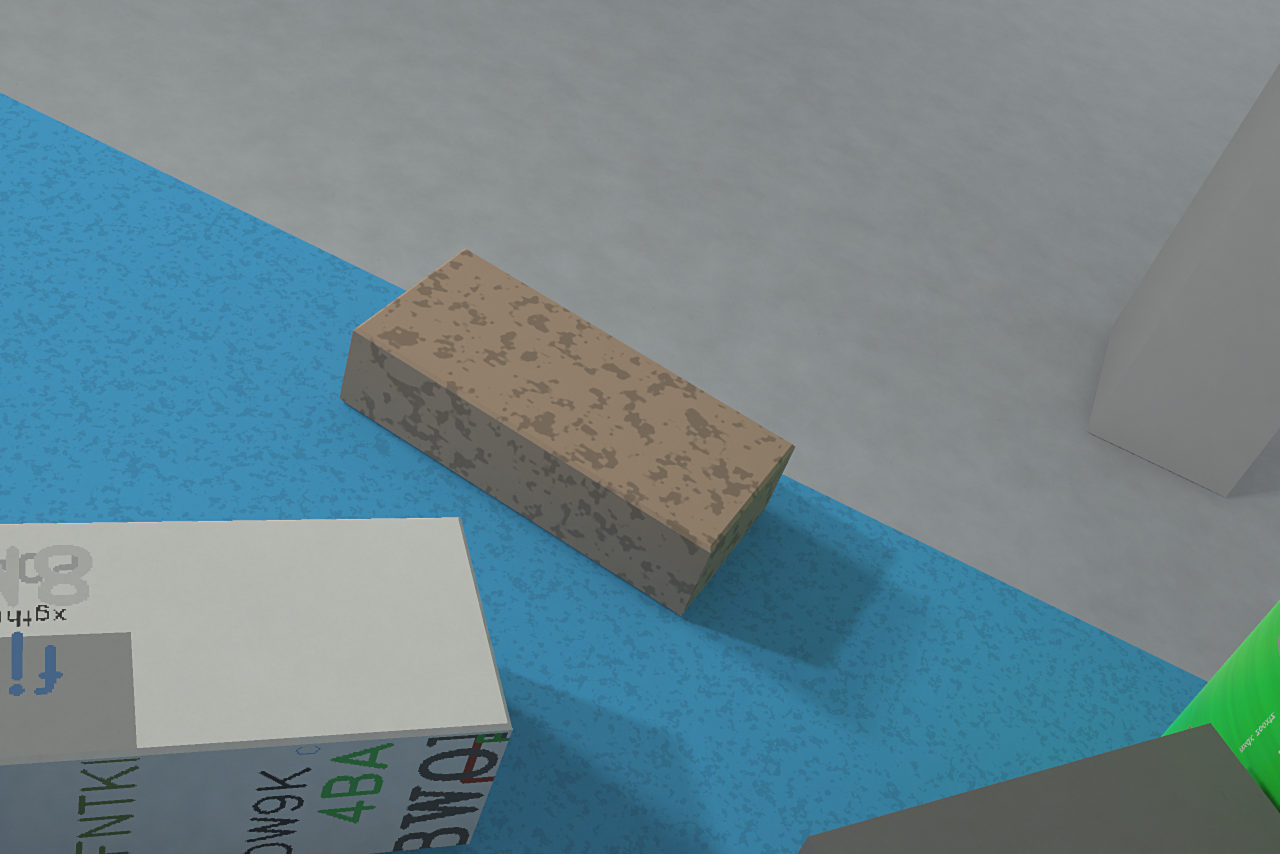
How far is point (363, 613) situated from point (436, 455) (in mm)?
82

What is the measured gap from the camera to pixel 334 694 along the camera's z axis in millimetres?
236

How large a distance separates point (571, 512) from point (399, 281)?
4.737 feet

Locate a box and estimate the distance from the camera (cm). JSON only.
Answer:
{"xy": [566, 425], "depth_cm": 31.6}

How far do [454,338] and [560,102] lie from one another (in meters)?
1.819

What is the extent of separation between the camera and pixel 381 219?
5.897 ft

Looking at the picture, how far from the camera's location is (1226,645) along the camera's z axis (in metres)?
1.673

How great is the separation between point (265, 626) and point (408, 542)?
0.101 ft

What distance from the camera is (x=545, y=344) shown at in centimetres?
33.3

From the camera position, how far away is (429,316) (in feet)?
1.080

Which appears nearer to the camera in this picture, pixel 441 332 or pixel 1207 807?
pixel 1207 807

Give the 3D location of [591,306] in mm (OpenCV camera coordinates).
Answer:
(-57, -141, 1790)

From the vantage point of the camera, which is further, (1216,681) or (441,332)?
(441,332)

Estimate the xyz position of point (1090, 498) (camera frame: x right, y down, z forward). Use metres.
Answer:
(0.528, 0.084, 1.792)

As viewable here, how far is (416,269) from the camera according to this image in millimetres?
1749

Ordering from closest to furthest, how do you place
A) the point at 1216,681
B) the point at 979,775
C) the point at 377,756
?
the point at 377,756 < the point at 1216,681 < the point at 979,775

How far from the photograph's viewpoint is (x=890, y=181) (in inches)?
86.15

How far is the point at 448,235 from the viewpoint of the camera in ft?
5.942
